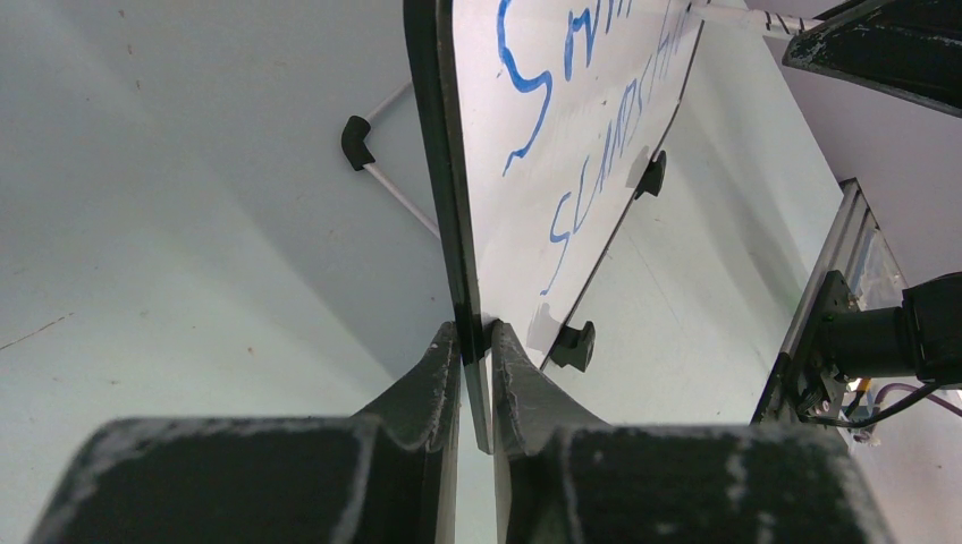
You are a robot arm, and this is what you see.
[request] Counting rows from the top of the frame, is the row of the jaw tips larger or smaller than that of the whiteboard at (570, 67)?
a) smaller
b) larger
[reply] b
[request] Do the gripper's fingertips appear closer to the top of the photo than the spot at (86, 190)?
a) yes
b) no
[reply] b
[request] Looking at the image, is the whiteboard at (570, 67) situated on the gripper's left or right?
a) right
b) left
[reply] a
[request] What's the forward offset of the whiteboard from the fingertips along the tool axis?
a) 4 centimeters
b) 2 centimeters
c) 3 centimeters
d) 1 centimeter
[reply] a
